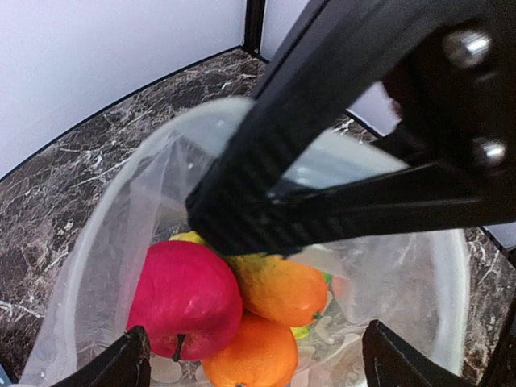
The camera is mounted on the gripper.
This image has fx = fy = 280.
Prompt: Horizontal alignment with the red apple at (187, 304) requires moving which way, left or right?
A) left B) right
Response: A

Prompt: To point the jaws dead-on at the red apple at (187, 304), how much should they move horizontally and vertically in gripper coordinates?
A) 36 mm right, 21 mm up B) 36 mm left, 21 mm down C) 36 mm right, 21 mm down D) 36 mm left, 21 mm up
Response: B

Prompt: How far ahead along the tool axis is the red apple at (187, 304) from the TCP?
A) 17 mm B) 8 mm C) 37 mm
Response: C

